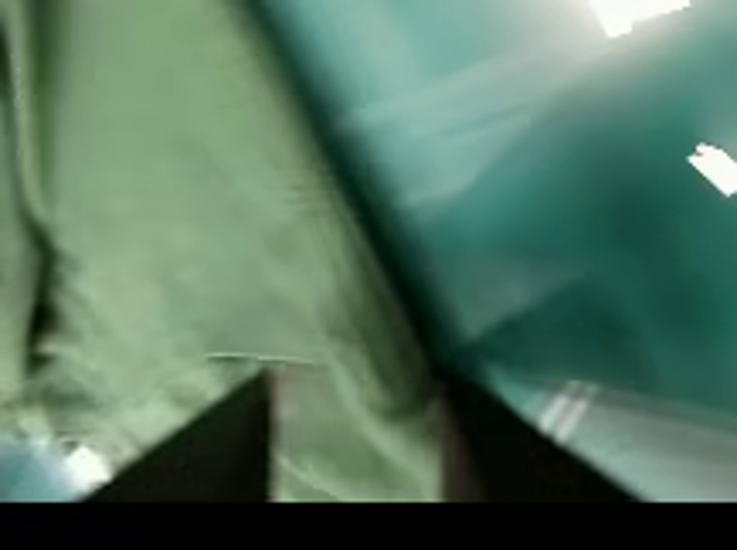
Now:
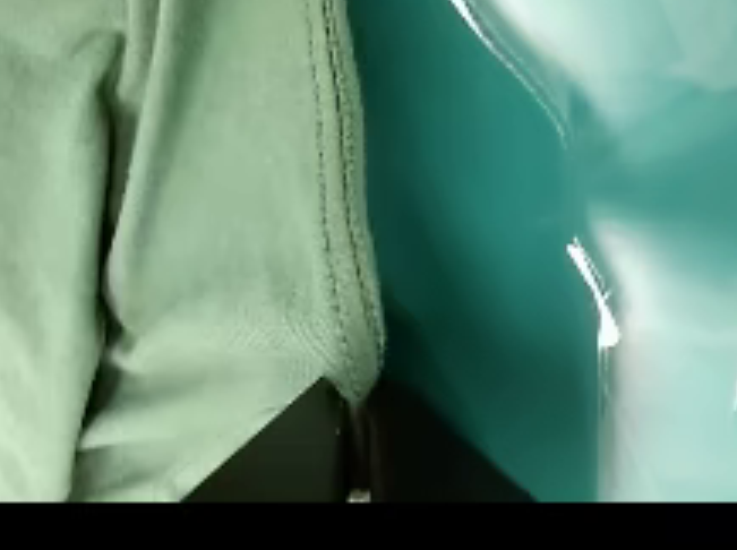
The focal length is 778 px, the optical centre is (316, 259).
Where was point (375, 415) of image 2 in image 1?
on the gripper
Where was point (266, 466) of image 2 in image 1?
on the gripper
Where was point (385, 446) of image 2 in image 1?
on the gripper
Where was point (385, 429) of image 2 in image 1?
on the gripper
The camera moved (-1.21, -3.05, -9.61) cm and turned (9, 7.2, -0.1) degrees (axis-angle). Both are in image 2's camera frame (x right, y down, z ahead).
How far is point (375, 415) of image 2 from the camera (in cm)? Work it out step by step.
Match in image 1: it moves with the camera, so can't triangulate
Depth by eye ≈ 16.3 cm
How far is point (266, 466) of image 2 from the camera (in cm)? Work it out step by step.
Match in image 1: it moves with the camera, so can't triangulate
Depth by eye ≈ 13.7 cm
